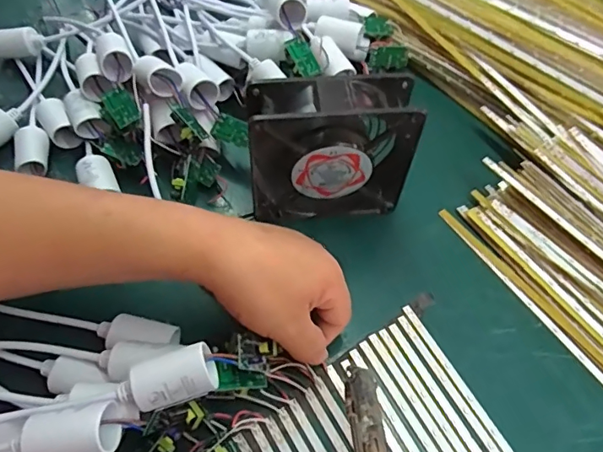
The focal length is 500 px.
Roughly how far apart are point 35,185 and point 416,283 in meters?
0.272

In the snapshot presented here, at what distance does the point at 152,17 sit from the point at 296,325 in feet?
1.237

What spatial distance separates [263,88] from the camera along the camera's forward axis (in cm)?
34.1

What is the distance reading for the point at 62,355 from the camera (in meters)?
0.324

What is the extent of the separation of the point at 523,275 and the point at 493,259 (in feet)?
0.082

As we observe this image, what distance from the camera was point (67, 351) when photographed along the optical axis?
0.326 meters

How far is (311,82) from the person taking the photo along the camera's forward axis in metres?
0.342

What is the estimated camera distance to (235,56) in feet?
1.559

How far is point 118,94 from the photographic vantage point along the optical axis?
0.413 metres

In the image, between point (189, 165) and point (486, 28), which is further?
point (486, 28)

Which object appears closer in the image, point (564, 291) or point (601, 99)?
point (564, 291)

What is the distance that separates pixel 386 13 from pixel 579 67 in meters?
0.197

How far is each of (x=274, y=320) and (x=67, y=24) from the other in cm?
41.3

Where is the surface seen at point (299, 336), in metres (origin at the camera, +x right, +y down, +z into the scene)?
(-0.001, 0.069, 0.310)

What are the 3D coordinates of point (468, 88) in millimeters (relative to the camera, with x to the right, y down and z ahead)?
(165, -136, 493)

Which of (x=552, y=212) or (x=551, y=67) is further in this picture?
(x=551, y=67)

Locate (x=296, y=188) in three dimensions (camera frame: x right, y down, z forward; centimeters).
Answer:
(-0.4, -2.9, 38.3)

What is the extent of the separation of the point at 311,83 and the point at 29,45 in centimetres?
33.7

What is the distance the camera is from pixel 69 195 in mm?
287

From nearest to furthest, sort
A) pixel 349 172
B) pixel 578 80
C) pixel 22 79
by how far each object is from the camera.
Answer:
pixel 349 172
pixel 578 80
pixel 22 79

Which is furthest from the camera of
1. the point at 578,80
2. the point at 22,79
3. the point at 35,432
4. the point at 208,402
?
the point at 22,79

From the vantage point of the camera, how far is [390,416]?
33.3 centimetres

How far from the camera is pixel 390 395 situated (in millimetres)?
341
